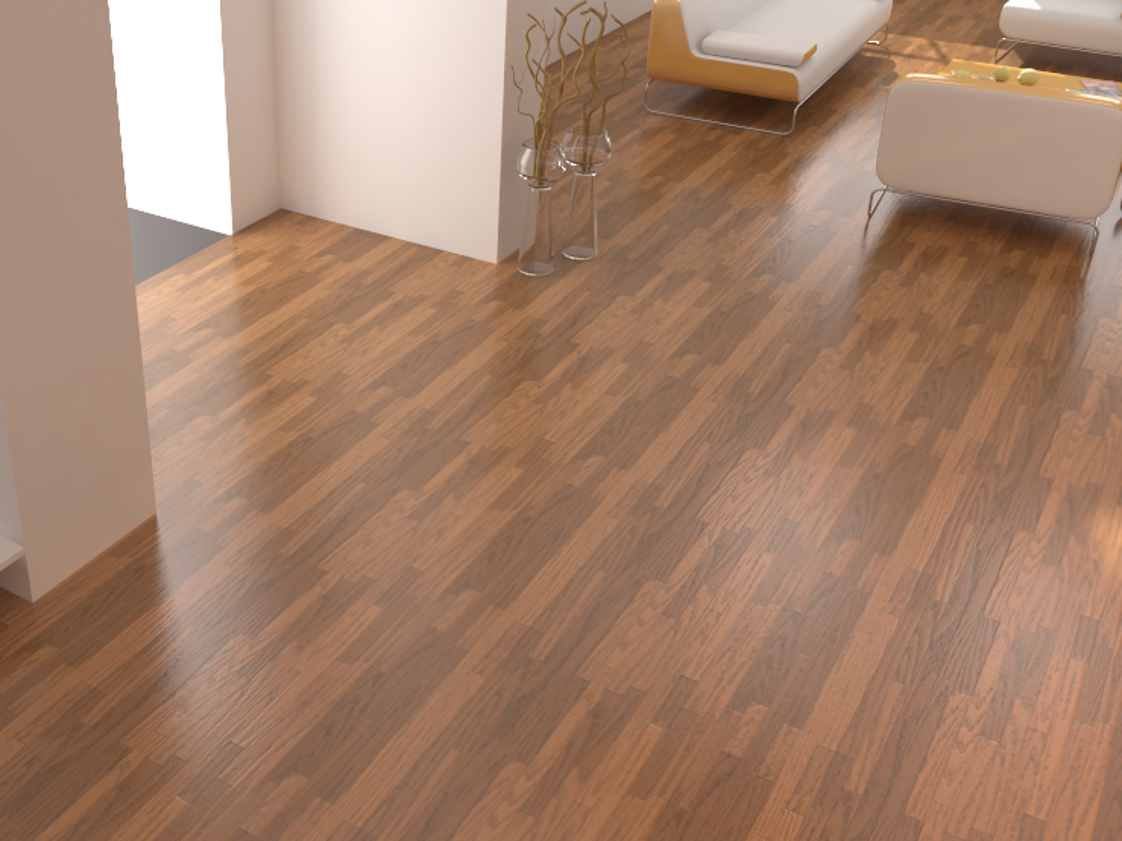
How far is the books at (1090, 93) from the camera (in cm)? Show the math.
Endpoints: (1066, 91), (1121, 95)
Physical size ≈ 30.1 cm
Apparent size = √((1121 - 1066)² + (95 - 91)²) = 55 px
Focal length ≈ 1350 px
Distance from the camera = focal length × physical size / apparent size = 1350 × 30.1 / 55 = 738.8 cm
